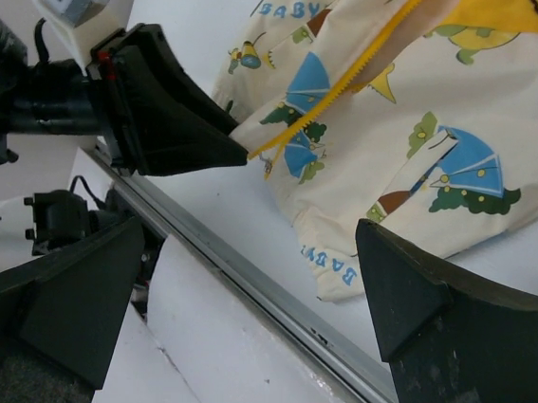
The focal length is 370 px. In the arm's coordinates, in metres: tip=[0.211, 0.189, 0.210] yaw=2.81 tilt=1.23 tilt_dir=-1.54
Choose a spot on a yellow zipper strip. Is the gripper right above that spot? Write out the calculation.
Yellow zipper strip: at (368, 49)
Going straight down, the gripper lands at: (428, 241)
Error right in the picture ≈ -0.019 m
Error up in the picture ≈ 0.149 m
Picture right, in the arm's axes = (cos(yaw), sin(yaw)) = (cos(2.81), sin(2.81)) = (-0.946, 0.326)
Picture up, in the arm's axes = (-sin(yaw), cos(yaw)) = (-0.326, -0.946)
Move = error right · picture right + error up · picture up = -0.019 · (-0.946, 0.326) + 0.149 · (-0.326, -0.946) = (-0.031, -0.147) m
Goal = tip + move = (0.211, 0.189) + (-0.031, -0.147) = (0.180, 0.042) m
Length of the move = √((-0.031)² + (-0.147)²) = 0.150 m
Lined up (within 0.02 m)? 0.150 ≥ 0.02, so no
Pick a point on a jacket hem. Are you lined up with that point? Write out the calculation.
Jacket hem: at (334, 282)
Going straight down, the gripper lands at: (428, 241)
Error right in the picture ≈ -0.088 m
Error up in the picture ≈ -0.034 m
Picture right, in the arm's axes = (cos(yaw), sin(yaw)) = (cos(2.81), sin(2.81)) = (-0.946, 0.326)
Picture up, in the arm's axes = (-sin(yaw), cos(yaw)) = (-0.326, -0.946)
Move = error right · picture right + error up · picture up = -0.088 · (-0.946, 0.326) + (-0.034) · (-0.326, -0.946) = (0.094, 0.003) m
Goal = tip + move = (0.211, 0.189) + (0.094, 0.003) = (0.305, 0.192) m
Length of the move = √(0.094² + 0.003²) = 0.094 m
Lined up (within 0.02 m)? 0.094 ≥ 0.02, so no
